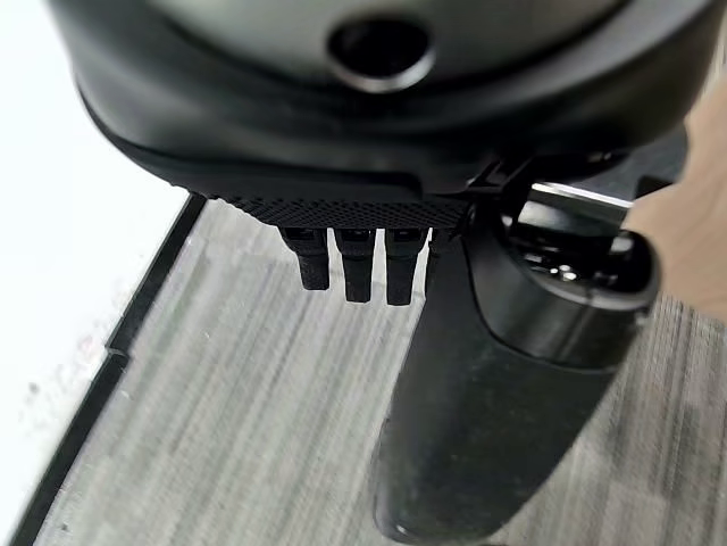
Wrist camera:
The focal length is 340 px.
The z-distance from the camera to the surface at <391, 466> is 8.6 cm.
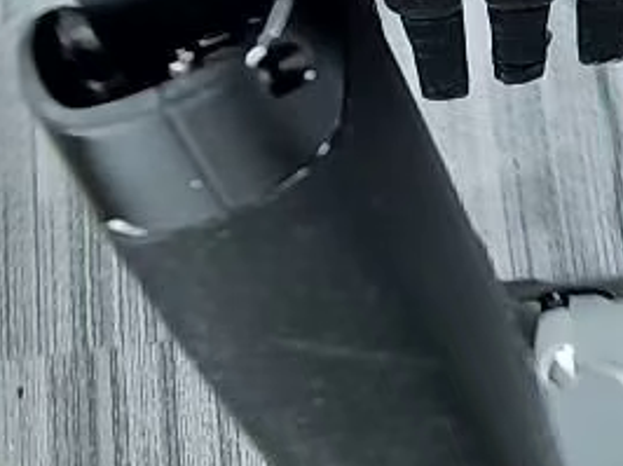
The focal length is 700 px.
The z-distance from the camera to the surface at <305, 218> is 6.9 cm.
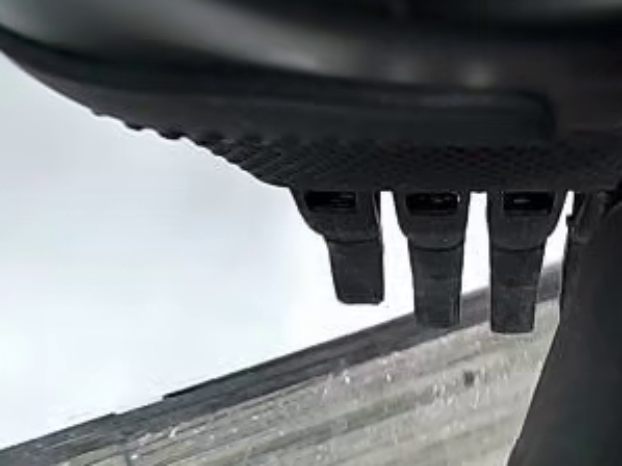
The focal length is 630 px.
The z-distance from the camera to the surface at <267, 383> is 57.0 cm.
